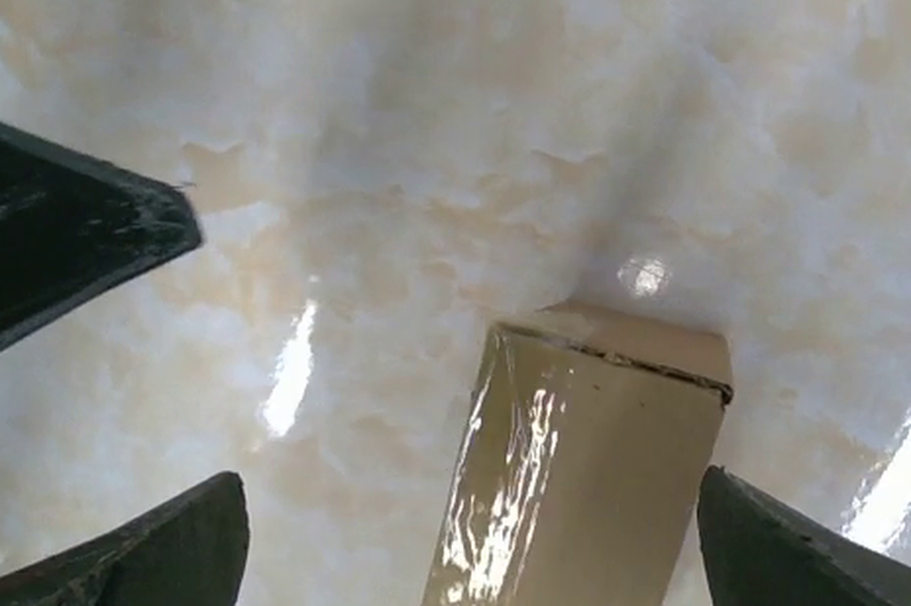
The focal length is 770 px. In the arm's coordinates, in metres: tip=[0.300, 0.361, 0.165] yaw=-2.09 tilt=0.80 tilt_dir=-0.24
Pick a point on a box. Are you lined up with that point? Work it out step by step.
Box: pixel (597, 410)
Going straight down, the gripper lands at: (525, 447)
Gap right in the picture ~ 0.017 m
Gap up in the picture ~ 0.010 m
Picture right, in the arm's axes = (cos(yaw), sin(yaw)) = (cos(-2.09), sin(-2.09)) = (-0.496, -0.868)
Picture up, in the arm's axes = (-sin(yaw), cos(yaw)) = (0.868, -0.496)
Move = gap right * picture right + gap up * picture up = 0.017 * (-0.496, -0.868) + 0.010 * (0.868, -0.496) = (0.000, -0.020) m
Goal = tip + move = (0.300, 0.361) + (0.000, -0.020) = (0.300, 0.341) m
Length of the move = sqrt(0.000**2 + (-0.020)**2) = 0.02000 m
Lined up (within 0.02 m)? 0.02000 >= 0.02, so no
